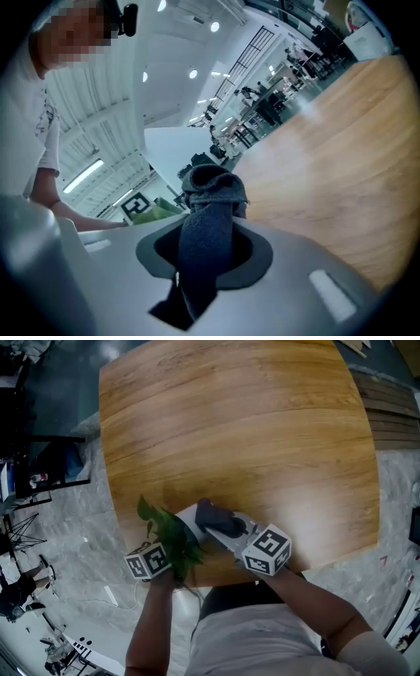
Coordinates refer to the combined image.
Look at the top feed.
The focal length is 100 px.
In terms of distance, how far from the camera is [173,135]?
4305 mm

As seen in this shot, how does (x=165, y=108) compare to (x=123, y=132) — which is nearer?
(x=123, y=132)

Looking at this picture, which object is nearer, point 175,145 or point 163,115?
point 175,145

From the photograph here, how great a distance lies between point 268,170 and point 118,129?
2953mm

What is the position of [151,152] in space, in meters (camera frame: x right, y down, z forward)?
(-1.956, -0.474, 3.153)

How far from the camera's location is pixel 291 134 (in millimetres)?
357

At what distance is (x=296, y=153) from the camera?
25.2 cm

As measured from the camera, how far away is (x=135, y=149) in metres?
2.990

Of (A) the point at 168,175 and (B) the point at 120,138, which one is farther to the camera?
(A) the point at 168,175

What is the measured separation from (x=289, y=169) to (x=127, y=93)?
8.137 feet

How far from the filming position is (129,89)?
48.03 inches

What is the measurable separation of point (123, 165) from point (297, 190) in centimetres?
394.7

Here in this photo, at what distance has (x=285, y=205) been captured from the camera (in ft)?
0.532

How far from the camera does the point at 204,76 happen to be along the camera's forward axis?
18.139 ft

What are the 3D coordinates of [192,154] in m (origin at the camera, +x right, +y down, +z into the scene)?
(-0.689, -0.507, 4.240)

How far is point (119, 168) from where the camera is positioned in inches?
103.04

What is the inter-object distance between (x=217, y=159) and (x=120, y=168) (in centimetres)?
401.4
